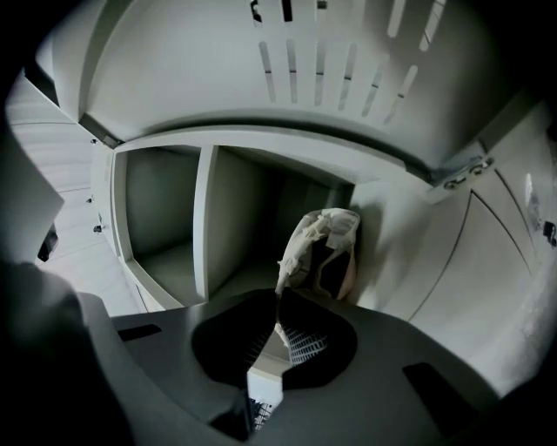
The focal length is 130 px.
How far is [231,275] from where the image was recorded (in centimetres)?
31.5

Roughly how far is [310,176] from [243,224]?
191 millimetres

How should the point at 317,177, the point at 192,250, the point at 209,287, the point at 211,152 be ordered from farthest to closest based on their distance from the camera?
the point at 192,250 > the point at 317,177 > the point at 209,287 > the point at 211,152

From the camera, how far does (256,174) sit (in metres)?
0.298

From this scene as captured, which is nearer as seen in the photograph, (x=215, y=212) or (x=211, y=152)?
(x=211, y=152)

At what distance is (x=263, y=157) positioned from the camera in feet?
0.655

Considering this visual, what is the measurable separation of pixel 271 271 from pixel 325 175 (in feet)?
1.009

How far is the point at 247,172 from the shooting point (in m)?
0.257

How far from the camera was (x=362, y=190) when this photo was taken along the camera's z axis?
0.183m

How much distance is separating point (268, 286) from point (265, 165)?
299 mm

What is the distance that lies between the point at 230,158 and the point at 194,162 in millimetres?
259

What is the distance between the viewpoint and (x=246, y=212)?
0.308m

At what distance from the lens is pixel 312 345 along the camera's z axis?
0.063m

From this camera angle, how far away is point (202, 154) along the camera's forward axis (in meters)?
0.133

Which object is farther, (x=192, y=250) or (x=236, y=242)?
(x=192, y=250)

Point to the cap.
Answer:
(322, 253)

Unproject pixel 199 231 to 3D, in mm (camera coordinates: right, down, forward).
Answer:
(-107, 9, 158)

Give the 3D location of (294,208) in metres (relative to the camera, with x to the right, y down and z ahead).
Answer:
(0.052, -0.057, 0.467)

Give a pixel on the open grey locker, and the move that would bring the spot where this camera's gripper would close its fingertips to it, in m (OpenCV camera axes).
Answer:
(205,218), offset (-0.089, -0.061, 0.050)
